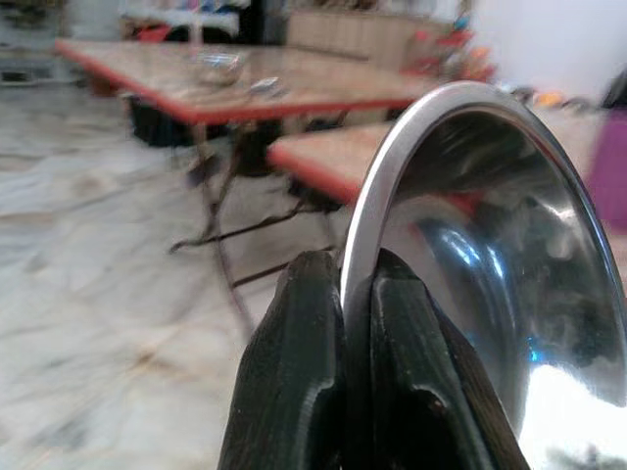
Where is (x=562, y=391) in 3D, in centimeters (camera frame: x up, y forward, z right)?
(-6.6, 16.7, 10.3)

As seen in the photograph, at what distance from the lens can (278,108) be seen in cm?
82.8

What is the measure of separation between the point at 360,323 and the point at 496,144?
100 mm

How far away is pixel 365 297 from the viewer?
76 mm

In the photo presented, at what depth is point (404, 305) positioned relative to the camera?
2.71 inches

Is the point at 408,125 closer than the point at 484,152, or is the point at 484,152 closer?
the point at 408,125

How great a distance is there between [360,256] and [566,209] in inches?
5.22

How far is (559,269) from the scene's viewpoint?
0.172 meters

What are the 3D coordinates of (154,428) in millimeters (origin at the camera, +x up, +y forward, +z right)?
(-445, 912, -379)

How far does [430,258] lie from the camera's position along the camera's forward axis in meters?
0.156

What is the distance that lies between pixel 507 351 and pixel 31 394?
1.142 metres

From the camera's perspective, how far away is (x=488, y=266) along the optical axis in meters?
0.171

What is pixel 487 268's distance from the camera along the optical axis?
6.72 inches

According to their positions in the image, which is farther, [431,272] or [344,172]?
[344,172]

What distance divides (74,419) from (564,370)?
1.059 metres

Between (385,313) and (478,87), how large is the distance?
0.266 feet

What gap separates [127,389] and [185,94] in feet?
2.385

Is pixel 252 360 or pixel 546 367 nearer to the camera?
pixel 252 360

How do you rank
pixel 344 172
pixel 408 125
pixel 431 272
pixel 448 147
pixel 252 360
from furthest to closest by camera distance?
pixel 344 172
pixel 431 272
pixel 448 147
pixel 408 125
pixel 252 360

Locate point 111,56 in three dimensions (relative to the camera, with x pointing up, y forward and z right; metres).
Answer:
(0.464, 1.018, -0.536)

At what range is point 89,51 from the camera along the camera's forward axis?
103.5 centimetres

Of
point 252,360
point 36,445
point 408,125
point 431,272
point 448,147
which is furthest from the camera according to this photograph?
point 36,445

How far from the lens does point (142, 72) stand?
3.018 ft
